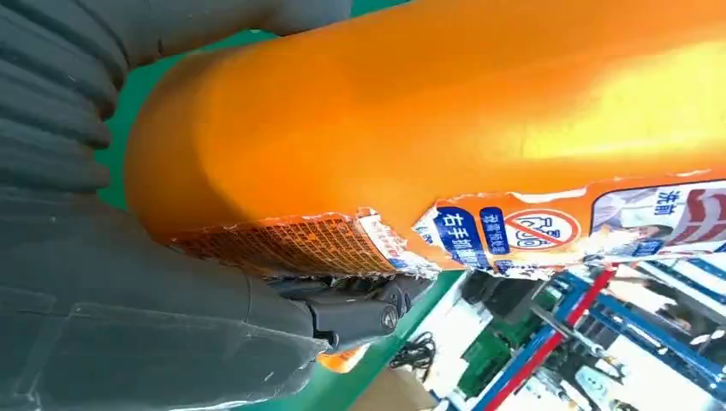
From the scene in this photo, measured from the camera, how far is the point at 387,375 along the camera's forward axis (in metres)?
0.788

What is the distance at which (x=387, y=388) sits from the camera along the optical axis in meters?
0.775

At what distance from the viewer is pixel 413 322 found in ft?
2.450

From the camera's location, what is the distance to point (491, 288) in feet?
2.582

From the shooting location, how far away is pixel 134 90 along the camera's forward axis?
0.230m

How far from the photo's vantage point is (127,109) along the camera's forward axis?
0.233m

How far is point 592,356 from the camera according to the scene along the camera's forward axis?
3.327 meters
